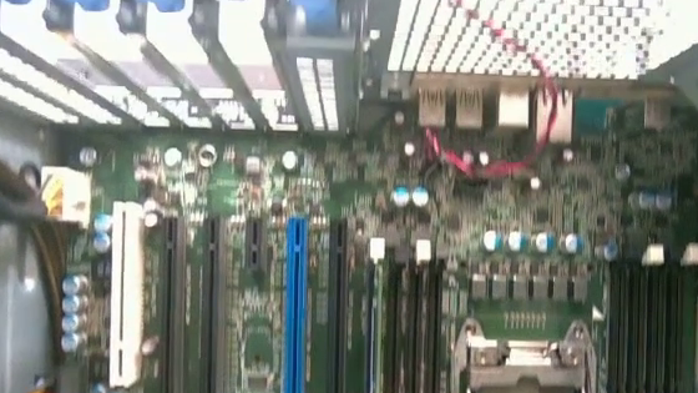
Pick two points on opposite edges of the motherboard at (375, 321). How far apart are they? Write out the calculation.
True size ≈ 31.5 cm
Edge pixels: (64, 339), (690, 304)
Size in pixels = √((690 - 64)² + (339 - 304)²) = 627 px
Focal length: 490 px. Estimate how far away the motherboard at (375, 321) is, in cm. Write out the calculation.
Depth = focal length × true size / size in pixels = 490 × 31.5 / 627 = 24.6 cm
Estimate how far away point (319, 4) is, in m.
0.129
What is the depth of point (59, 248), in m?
0.237
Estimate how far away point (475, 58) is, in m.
0.198
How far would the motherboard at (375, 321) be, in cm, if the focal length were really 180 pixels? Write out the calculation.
Depth = focal length × true size / size in pixels = 180 × 31.5 / 627 = 9.0 cm
